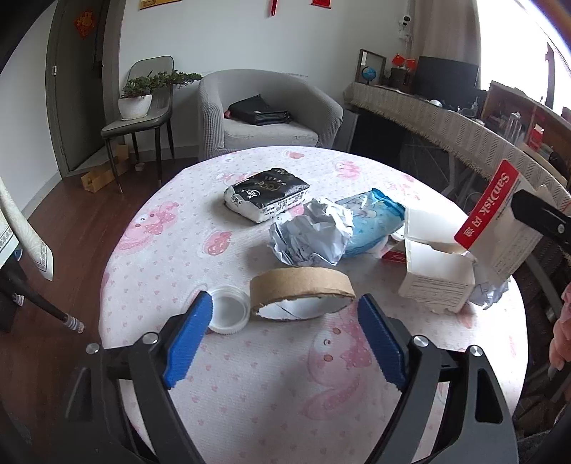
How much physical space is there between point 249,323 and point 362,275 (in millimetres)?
96

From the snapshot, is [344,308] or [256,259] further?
[256,259]

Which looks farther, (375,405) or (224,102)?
(224,102)

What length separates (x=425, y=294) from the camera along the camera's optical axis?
136mm

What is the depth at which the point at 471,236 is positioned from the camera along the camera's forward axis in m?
0.114

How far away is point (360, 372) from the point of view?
0.356ft

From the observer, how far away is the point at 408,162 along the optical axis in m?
1.418

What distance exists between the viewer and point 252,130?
945 mm

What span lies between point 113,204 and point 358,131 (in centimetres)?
165.7

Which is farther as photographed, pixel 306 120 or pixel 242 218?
pixel 306 120

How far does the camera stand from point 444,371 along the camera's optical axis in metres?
0.055

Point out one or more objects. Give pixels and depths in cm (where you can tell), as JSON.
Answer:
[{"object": "crumpled paper ball", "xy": [311, 231], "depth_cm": 14.7}, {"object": "black-and-white tissue pack", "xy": [266, 192], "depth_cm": 20.2}, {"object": "pink-patterned cloth", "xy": [232, 393], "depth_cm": 9.3}, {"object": "brown cardboard tape ring", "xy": [302, 291]}, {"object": "potted plant", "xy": [137, 96], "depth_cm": 81.4}, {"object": "grey armchair", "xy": [271, 135], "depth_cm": 94.5}]

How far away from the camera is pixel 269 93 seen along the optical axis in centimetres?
120.7

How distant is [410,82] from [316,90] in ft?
2.913

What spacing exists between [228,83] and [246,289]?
55.05 inches

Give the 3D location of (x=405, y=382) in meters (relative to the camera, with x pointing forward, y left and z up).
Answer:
(0.055, -0.042, -0.050)

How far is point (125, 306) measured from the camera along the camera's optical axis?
11.7cm

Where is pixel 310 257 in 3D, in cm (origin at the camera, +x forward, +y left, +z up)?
(14.8, -1.8, -1.4)
